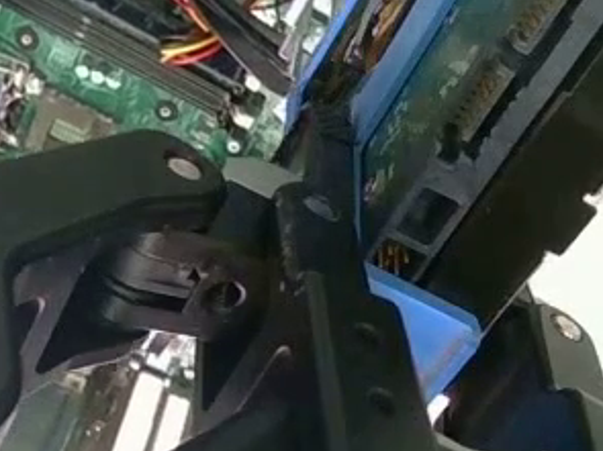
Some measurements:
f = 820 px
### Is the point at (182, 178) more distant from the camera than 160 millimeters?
no

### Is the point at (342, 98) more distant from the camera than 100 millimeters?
yes

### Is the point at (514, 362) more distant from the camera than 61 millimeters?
yes

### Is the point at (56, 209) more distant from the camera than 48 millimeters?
yes

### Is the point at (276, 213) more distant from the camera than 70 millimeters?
yes

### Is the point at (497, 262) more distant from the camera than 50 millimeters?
yes

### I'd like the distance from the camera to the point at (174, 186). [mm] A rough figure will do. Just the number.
105

